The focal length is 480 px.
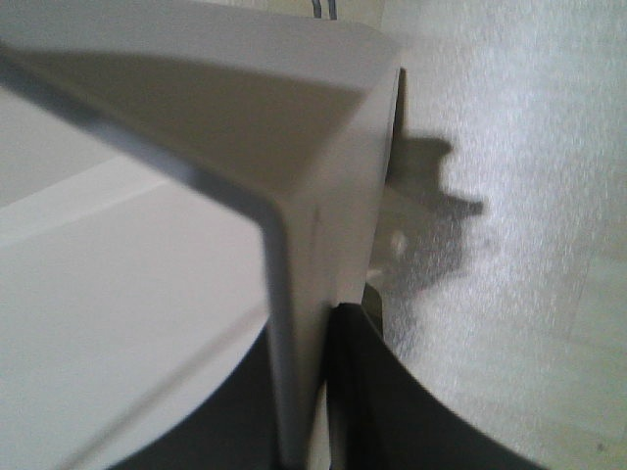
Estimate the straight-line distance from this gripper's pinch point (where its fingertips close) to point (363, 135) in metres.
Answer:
0.05

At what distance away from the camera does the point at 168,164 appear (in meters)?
0.06

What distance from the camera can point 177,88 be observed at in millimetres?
88

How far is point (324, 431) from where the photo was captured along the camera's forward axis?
131 millimetres

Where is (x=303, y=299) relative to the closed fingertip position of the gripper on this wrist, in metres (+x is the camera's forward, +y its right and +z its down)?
(-0.033, -0.002, -0.016)

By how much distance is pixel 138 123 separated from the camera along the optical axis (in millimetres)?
70

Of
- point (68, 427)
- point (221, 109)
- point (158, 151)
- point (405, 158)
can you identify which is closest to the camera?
point (158, 151)

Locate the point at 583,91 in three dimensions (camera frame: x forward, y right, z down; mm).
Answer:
(638, 347, -165)

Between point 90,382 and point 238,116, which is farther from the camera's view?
point 90,382

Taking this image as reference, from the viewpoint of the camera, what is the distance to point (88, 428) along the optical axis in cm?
21.9

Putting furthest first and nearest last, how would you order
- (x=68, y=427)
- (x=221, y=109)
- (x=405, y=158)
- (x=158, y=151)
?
1. (x=405, y=158)
2. (x=68, y=427)
3. (x=221, y=109)
4. (x=158, y=151)

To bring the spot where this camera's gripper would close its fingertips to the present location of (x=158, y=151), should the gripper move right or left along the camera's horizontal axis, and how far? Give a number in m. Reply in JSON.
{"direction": "left", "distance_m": 0.021}

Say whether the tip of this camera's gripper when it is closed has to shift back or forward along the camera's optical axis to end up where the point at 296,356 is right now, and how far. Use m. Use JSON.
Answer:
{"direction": "back", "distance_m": 0.030}

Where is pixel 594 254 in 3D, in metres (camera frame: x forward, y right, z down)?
(0.660, 0.374, 0.047)

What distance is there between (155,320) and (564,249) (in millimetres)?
589

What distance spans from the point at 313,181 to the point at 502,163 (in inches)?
26.13

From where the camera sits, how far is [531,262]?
27.00 inches

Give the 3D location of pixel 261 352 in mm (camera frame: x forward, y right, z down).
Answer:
(91, -10, 25)

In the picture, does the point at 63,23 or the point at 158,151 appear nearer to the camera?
the point at 158,151

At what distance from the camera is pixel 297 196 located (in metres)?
0.07

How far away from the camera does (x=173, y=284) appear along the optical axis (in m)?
0.29

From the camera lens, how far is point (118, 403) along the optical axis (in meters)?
0.23

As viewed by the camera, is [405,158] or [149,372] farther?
[405,158]

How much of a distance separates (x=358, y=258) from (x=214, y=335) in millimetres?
106

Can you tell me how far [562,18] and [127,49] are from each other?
2.237 ft

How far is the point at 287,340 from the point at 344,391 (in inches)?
0.80

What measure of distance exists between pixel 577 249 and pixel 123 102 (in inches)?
27.80
